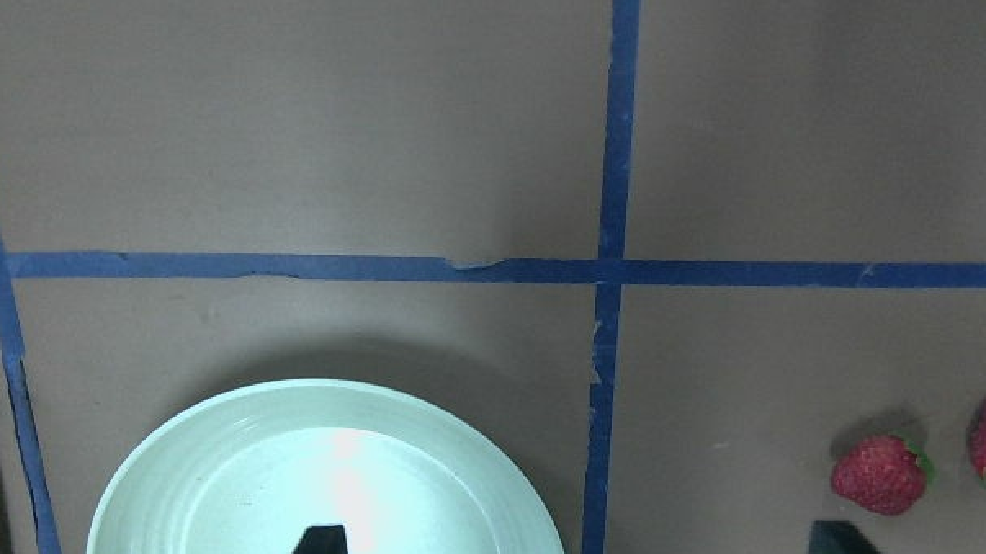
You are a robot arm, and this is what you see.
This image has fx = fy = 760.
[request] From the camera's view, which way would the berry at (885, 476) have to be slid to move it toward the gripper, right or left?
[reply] Left.
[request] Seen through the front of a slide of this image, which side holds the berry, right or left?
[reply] Right.
